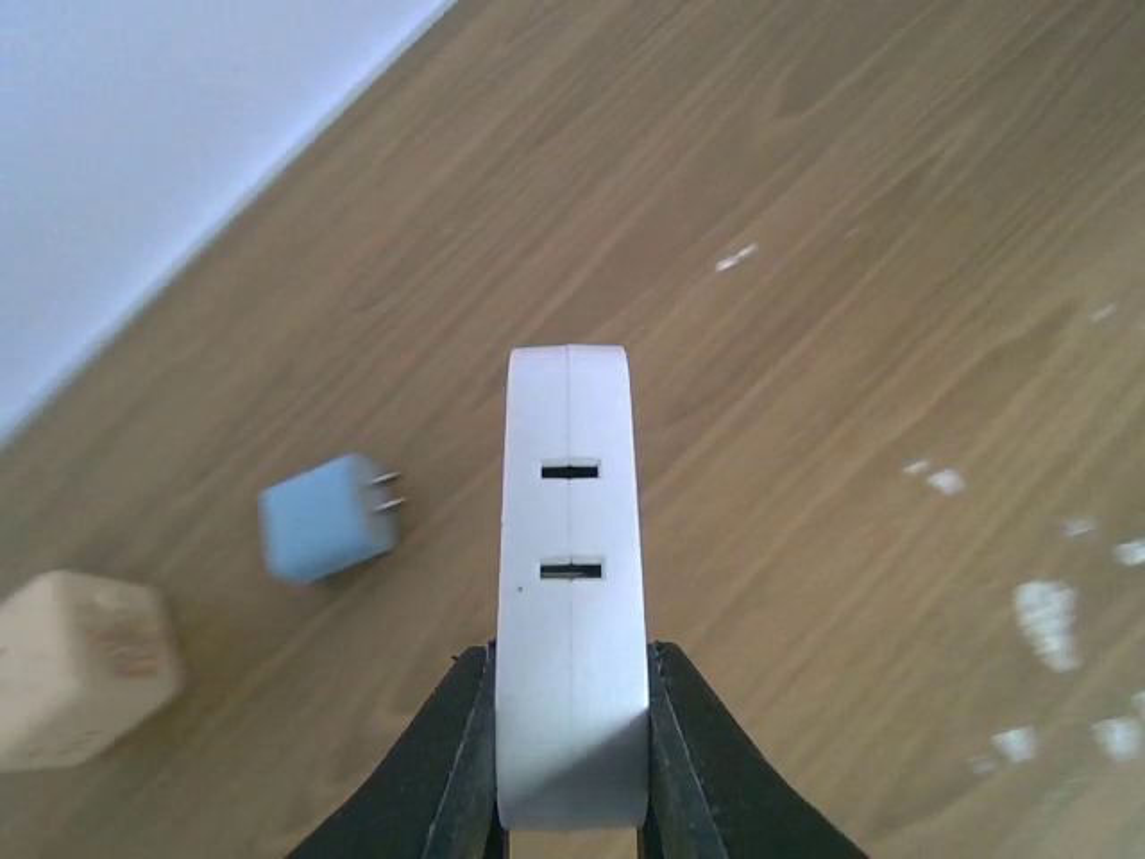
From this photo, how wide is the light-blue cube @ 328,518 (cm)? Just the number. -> 5.5
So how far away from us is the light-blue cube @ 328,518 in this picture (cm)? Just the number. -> 28.1
